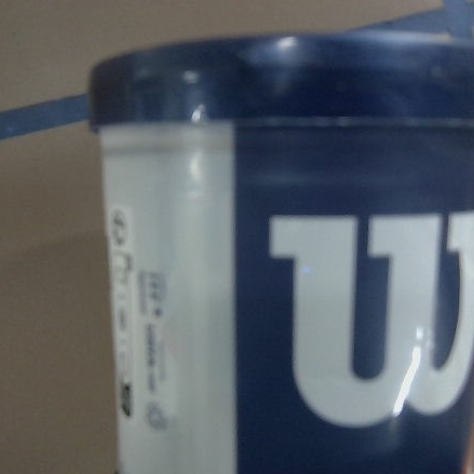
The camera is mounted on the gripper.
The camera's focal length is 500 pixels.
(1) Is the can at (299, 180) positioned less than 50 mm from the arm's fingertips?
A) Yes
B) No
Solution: B) No
